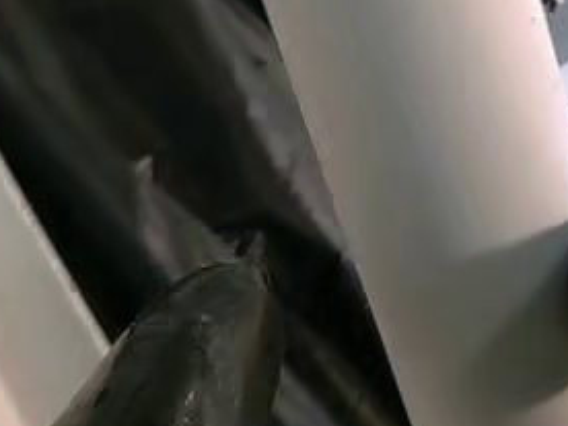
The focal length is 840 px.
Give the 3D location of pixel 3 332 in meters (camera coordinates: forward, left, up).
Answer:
(0.244, 0.079, -0.034)

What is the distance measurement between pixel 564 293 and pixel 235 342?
0.040 meters

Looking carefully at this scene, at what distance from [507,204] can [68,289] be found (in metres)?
0.175

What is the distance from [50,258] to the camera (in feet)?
0.803

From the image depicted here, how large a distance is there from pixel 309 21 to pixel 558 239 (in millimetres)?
38

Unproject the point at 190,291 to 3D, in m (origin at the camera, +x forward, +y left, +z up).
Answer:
(0.089, 0.010, -0.008)

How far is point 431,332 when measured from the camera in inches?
3.83

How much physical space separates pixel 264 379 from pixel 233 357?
0.011m

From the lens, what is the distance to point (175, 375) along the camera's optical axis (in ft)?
0.238

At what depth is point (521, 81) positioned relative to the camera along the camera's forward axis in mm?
93

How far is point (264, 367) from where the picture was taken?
90mm

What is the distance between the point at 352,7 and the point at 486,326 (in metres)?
0.039

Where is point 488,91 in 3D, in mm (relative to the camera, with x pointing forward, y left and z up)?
(91, -23, 13)

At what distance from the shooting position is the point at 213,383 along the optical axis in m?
0.075

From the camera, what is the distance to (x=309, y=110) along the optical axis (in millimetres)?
101

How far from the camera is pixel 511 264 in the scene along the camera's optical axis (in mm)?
94

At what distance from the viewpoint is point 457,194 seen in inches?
3.64
